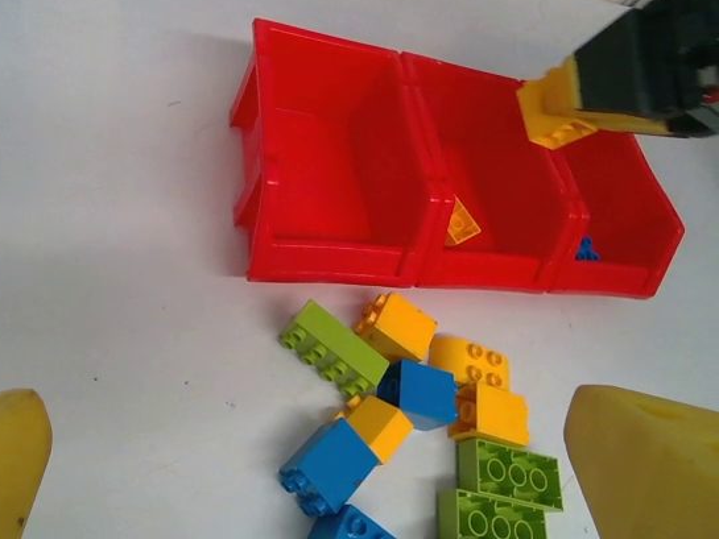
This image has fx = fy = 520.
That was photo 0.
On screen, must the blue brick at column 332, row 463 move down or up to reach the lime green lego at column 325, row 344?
Up

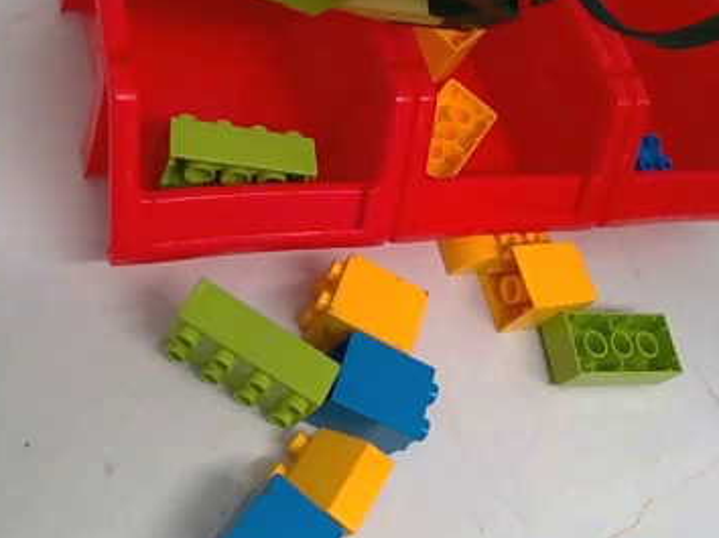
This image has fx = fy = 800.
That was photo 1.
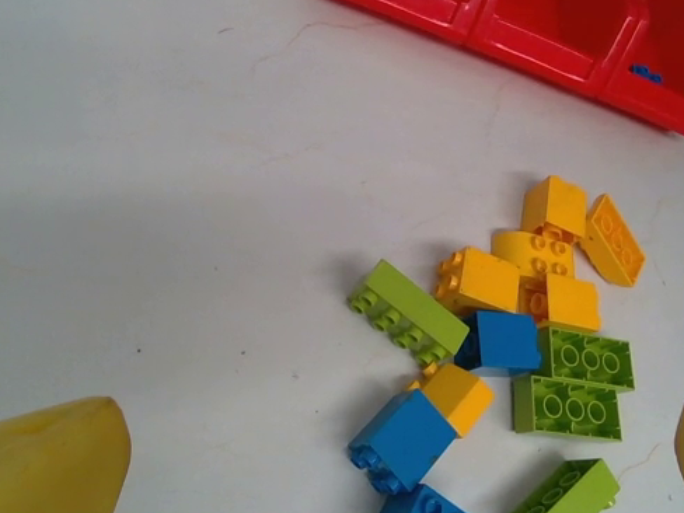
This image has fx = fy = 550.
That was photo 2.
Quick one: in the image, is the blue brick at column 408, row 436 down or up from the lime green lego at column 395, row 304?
Down

